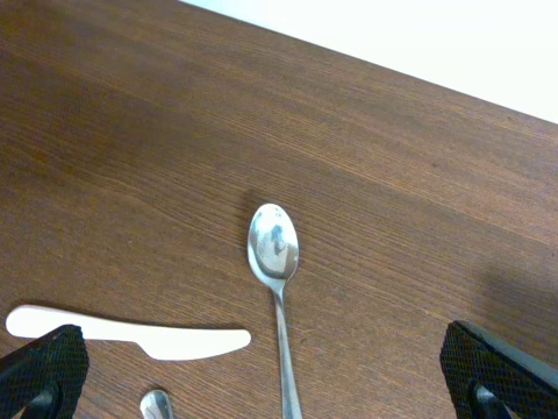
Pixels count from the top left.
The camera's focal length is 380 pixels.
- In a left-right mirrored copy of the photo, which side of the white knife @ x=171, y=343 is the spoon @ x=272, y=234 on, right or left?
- Left.
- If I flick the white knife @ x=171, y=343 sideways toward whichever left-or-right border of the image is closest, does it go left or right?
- Left.
